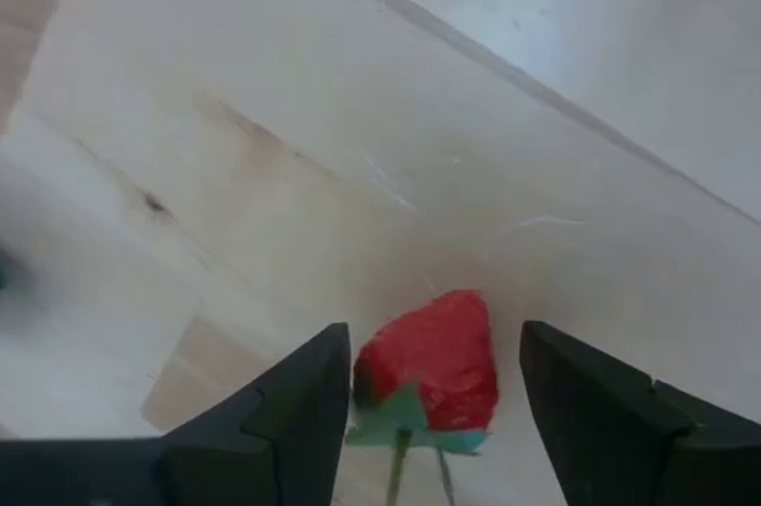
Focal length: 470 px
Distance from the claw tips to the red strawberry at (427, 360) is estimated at 0.8 inches.
